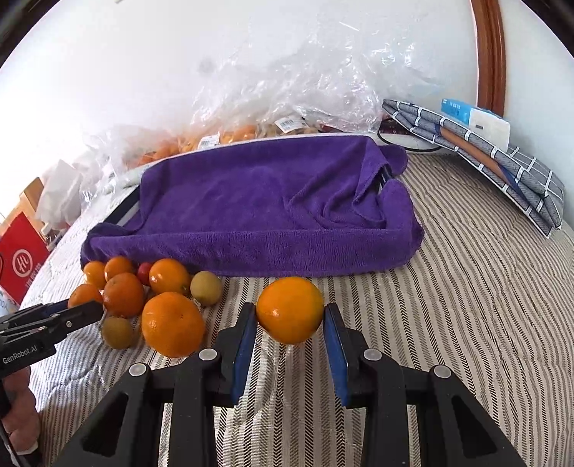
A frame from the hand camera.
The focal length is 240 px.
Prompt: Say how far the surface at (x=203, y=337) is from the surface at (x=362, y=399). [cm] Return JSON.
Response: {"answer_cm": 11.9}

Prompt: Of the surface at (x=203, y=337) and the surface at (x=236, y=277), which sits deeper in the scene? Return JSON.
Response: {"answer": "surface at (x=236, y=277)"}

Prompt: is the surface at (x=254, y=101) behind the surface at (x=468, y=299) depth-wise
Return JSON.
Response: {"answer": true}

